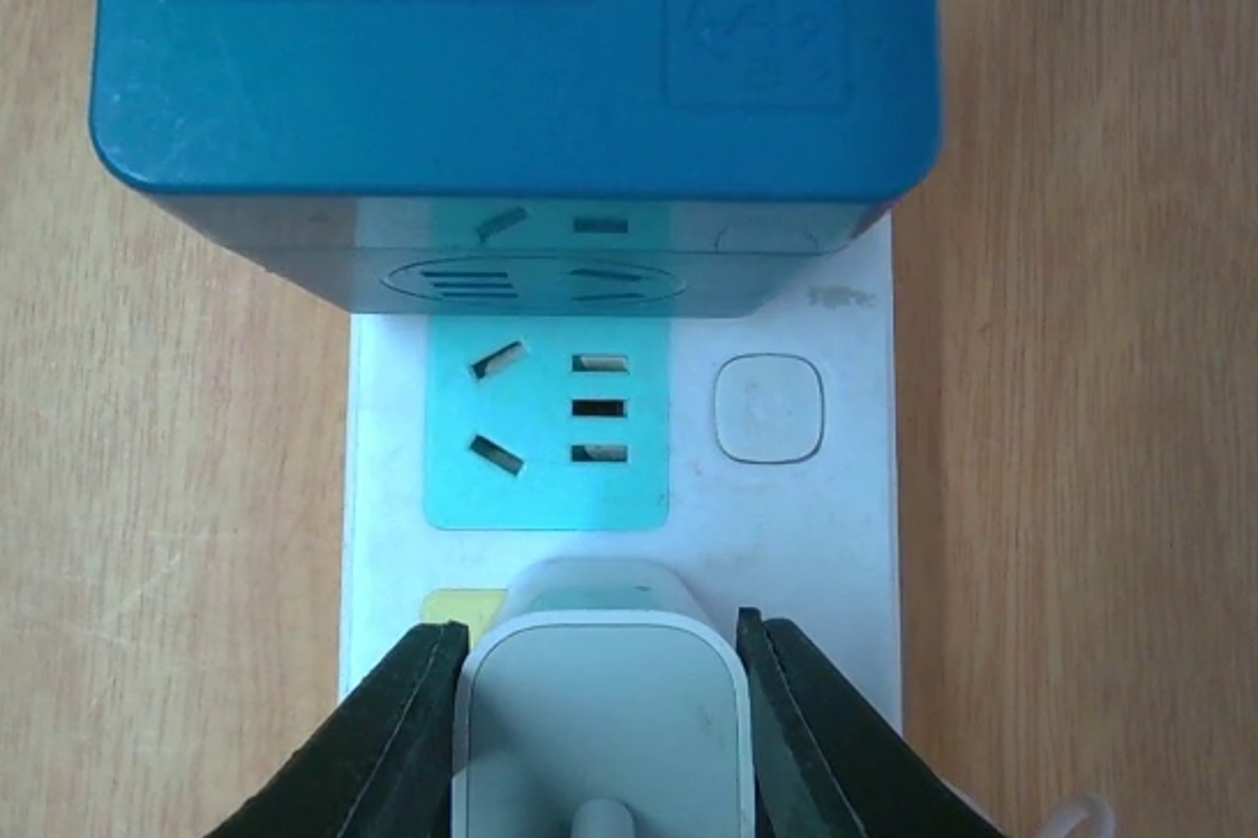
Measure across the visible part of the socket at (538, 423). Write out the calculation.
Real span ~ 3.4 cm
Edges: (425, 423), (668, 423)
Span in pixels = 668 - 425 = 243 px
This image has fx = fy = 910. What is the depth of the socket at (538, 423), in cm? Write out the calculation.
Depth = focal length * real span / span in pixels = 910 * 3.4 / 243 = 12.7 cm
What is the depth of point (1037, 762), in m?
0.150
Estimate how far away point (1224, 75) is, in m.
0.164
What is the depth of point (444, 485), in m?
0.126
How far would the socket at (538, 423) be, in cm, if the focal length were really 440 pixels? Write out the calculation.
Depth = focal length * real span / span in pixels = 440 * 3.4 / 243 = 6.2 cm
